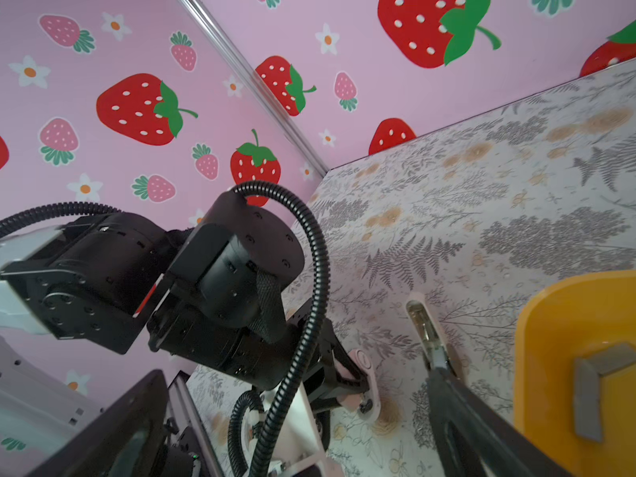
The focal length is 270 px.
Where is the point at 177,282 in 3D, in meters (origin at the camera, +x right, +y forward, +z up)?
(-0.092, 0.167, -0.026)

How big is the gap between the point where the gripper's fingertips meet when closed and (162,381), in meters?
0.046

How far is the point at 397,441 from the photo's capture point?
0.275 meters

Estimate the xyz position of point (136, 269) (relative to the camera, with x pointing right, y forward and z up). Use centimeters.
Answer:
(-12.5, 17.5, -2.0)

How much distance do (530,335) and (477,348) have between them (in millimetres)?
88

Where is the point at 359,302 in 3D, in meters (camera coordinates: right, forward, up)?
(0.063, 0.431, -0.094)

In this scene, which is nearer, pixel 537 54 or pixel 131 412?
pixel 131 412

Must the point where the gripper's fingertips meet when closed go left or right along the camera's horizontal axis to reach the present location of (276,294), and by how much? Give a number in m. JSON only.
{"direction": "left", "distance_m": 0.019}

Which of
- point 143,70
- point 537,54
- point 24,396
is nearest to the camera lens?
point 24,396

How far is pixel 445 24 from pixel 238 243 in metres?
0.566

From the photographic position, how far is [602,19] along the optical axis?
39.9 cm

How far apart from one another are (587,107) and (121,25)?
0.938 m

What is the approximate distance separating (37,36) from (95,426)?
2.772ft

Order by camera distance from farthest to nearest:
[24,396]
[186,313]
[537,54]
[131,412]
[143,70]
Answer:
[143,70] > [537,54] > [24,396] > [186,313] > [131,412]

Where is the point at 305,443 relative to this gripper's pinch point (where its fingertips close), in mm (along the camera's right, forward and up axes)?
(-1, 98, -88)

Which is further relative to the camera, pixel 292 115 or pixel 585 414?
pixel 292 115

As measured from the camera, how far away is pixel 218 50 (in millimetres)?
756

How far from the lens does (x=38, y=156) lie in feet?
1.704

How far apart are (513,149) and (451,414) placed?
45.8cm

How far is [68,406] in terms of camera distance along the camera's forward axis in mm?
300

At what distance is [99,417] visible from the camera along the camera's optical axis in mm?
67

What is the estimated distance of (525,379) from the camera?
0.187 metres

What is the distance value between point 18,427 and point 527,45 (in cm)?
83.8

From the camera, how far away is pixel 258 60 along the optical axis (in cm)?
76.0

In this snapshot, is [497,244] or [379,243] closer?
[497,244]

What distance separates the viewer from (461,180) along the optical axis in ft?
1.496

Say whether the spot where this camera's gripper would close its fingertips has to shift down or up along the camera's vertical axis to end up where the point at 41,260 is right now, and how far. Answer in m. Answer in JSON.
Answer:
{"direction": "up", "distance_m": 0.035}
